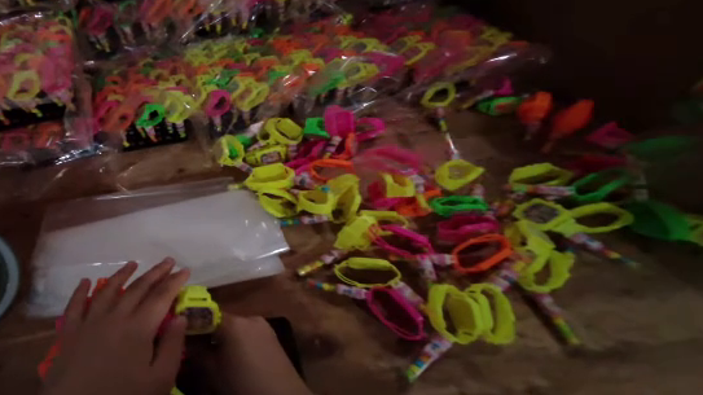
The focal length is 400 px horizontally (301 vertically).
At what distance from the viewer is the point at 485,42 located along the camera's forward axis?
644mm

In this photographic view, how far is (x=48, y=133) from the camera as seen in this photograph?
440 mm

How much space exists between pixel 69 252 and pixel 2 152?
8.72 inches

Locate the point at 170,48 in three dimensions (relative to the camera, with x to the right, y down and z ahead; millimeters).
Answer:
(-278, -324, 581)

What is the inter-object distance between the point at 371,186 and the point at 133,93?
364 mm

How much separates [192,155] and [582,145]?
48.7 centimetres

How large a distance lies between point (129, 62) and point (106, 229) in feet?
1.247

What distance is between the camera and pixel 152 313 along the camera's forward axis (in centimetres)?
26.3

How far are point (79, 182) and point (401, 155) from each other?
41.1cm

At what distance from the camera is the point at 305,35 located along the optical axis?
63.9 cm

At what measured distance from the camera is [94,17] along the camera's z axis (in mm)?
500

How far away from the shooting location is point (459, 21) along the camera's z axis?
0.669 metres

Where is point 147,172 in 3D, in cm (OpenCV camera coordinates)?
(-27.8, -4.2, 51.8)

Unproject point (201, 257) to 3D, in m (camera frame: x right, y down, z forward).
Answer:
(-0.160, 0.092, 0.435)

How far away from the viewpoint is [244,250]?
0.449 m

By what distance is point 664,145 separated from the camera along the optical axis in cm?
63.5

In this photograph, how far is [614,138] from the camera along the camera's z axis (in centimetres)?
62.0

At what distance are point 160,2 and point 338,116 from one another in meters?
0.347
